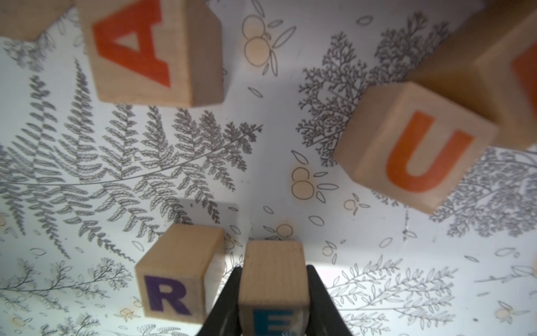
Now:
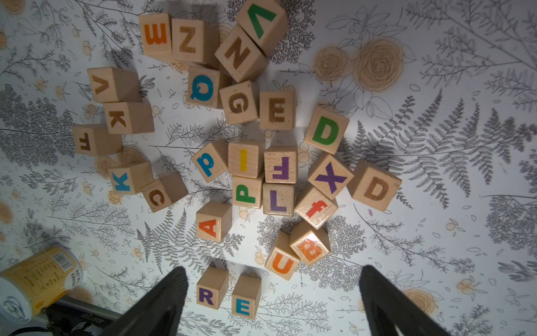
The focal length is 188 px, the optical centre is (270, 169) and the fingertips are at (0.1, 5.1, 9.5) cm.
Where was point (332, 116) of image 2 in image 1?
out of view
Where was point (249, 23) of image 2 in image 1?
out of view
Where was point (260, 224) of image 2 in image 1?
[310, 78]
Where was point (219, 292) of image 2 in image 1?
[202, 282]
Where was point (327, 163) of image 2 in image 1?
out of view
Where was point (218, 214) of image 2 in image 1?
out of view
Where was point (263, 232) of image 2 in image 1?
[317, 103]
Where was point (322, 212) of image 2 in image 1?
out of view
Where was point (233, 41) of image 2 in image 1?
out of view
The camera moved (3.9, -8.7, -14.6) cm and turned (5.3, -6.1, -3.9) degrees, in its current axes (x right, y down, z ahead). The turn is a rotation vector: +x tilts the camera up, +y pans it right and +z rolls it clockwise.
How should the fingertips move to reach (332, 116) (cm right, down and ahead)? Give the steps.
In image 1: out of view, so can't triangulate
Depth ≈ 15.3 cm
Right of the camera ≈ 5.0 cm
Down from the camera ≈ -4.0 cm
Offset = (right, down, depth) - fingertips = (5.0, -4.0, 15.3) - (0.1, 5.1, 9.5) = (4.9, -9.1, 5.8) cm
Between the fingers? no
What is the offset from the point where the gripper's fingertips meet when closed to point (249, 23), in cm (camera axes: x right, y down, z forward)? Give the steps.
In image 1: out of view, so can't triangulate
Depth ≈ 14.8 cm
Right of the camera ≈ -1.7 cm
Down from the camera ≈ -10.7 cm
Offset = (right, down, depth) - fingertips = (-1.7, -10.7, 14.8) - (0.1, 5.1, 9.5) = (-1.8, -15.8, 5.3) cm
Between the fingers? no
